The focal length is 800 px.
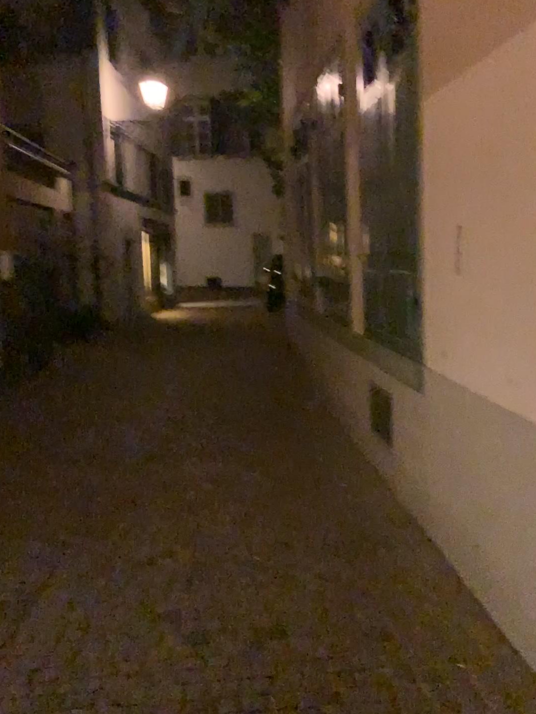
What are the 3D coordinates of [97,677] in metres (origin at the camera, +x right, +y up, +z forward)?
(-0.61, -1.15, 2.91)

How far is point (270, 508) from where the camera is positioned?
15.0ft

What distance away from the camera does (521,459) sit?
105 inches

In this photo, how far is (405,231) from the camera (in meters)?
4.27

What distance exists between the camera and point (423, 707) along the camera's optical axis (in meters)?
2.59

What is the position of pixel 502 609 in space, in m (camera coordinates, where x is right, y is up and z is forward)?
(0.87, -0.94, 2.97)

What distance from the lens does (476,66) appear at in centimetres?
289

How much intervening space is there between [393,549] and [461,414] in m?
0.92

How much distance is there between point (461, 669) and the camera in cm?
279

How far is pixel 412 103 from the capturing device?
3.93 metres

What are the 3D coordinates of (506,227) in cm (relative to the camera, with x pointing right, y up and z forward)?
(81, 44, 269)

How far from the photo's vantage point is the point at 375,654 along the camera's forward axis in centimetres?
293

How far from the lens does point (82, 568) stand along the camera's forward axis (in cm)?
388

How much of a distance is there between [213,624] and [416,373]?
1805 mm
